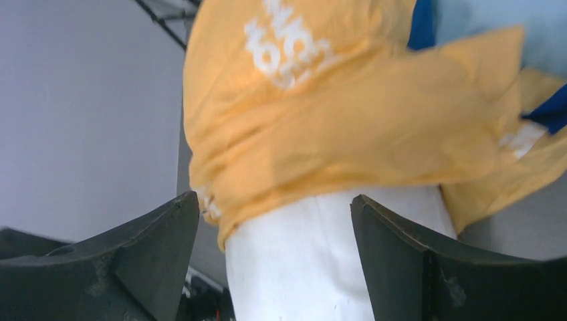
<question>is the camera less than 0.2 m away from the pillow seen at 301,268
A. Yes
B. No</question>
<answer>B. No</answer>
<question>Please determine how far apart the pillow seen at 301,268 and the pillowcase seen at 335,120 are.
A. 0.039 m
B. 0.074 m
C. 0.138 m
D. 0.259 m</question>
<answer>C. 0.138 m</answer>
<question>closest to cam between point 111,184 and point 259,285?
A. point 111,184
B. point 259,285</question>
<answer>B. point 259,285</answer>
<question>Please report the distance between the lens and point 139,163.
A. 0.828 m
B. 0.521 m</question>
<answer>A. 0.828 m</answer>
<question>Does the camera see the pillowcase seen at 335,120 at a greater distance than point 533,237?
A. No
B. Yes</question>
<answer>A. No</answer>
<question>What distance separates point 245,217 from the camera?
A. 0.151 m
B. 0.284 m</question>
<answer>B. 0.284 m</answer>
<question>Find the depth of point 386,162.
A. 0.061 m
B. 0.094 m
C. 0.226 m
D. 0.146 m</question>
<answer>C. 0.226 m</answer>
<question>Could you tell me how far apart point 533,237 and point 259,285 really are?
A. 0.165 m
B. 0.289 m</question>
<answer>B. 0.289 m</answer>
